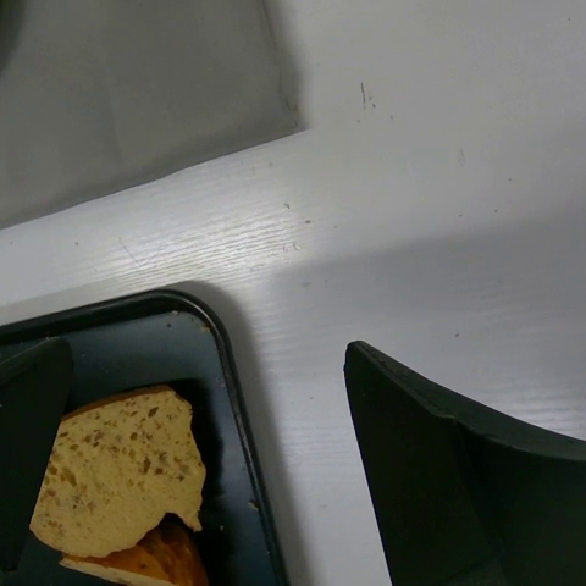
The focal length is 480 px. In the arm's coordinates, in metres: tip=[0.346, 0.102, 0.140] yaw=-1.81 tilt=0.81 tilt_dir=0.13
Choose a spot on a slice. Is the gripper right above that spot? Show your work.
Slice: pixel (125, 466)
Spot straight below the gripper: (295, 297)
Gap right in the picture ≈ -0.088 m
Gap up in the picture ≈ -0.098 m
Picture right, in the arm's axes = (cos(yaw), sin(yaw)) = (cos(-1.81), sin(-1.81)) = (-0.237, -0.972)
Picture up, in the arm's axes = (-sin(yaw), cos(yaw)) = (0.972, -0.237)
Move = gap right * picture right + gap up * picture up = -0.088 * (-0.237, -0.972) + (-0.098) * (0.972, -0.237) = (-0.074, 0.109) m
Goal = tip + move = (0.346, 0.102) + (-0.074, 0.109) = (0.272, 0.211) m
Length of the move = sqrt((-0.074)^2 + 0.109^2) = 0.132 m
Lined up (within 0.02 m)? 0.132 >= 0.02, so no
